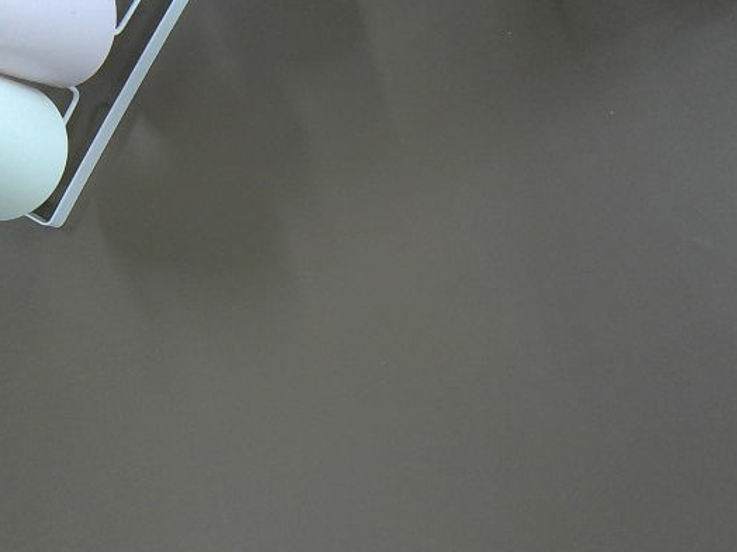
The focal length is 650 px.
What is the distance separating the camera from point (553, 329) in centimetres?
38.9

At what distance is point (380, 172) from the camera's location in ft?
1.315

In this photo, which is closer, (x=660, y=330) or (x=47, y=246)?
(x=660, y=330)

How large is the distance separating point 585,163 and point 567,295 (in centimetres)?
7.9

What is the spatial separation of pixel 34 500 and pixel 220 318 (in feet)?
0.542

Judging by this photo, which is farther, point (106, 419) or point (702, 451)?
point (106, 419)

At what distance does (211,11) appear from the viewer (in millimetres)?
413

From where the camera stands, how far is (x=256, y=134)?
40.7 cm

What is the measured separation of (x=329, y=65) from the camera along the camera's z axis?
0.406 m

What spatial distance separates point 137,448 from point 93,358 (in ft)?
0.206

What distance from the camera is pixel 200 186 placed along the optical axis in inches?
16.09

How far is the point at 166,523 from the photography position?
15.79 inches

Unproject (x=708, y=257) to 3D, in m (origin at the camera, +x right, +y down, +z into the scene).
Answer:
(0.196, -0.011, 0.385)

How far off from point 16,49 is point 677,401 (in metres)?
0.395

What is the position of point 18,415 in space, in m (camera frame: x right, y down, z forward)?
(-0.222, 0.089, 0.411)

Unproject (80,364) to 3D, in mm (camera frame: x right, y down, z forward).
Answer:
(-182, 56, 409)

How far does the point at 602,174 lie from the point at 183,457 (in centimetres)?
30.5

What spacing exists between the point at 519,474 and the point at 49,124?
0.321 m

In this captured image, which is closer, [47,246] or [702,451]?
[702,451]

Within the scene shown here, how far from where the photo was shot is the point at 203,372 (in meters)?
0.403

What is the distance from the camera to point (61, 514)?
40.6 centimetres
